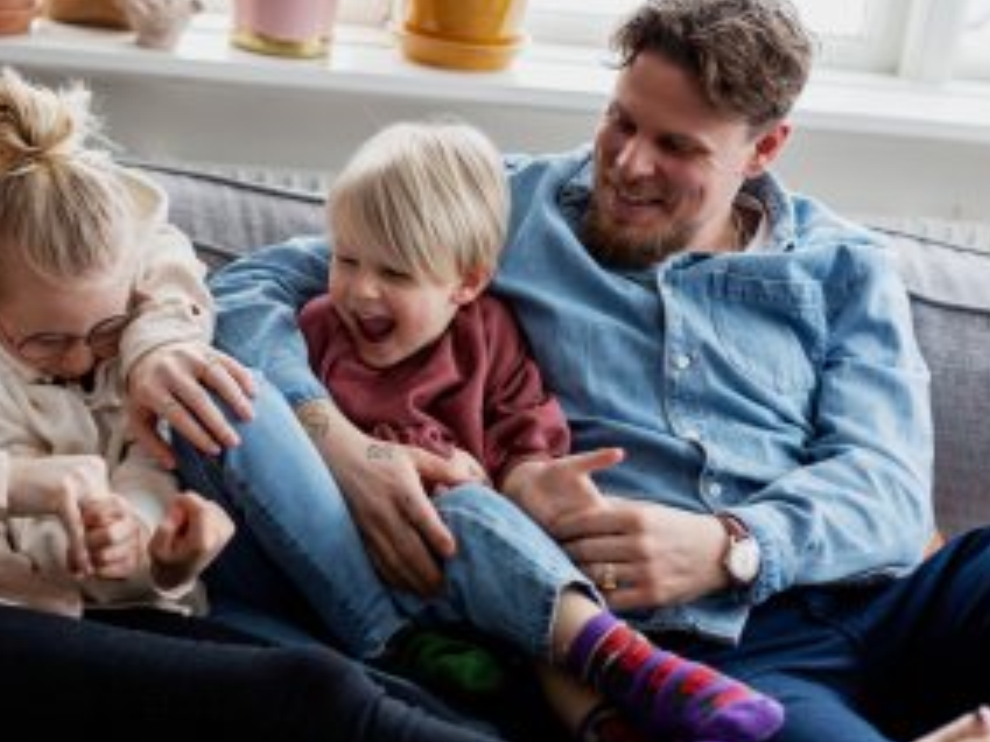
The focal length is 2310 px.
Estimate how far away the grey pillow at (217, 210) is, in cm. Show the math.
Edge pixels: (135, 166), (321, 204)
Real size: about 21.6 cm
Size in pixels = sqrt((321 - 135)^2 + (204 - 166)^2) = 190 px
Depth = focal length * real size / size in pixels = 2310 * 21.6 / 190 = 262.6 cm
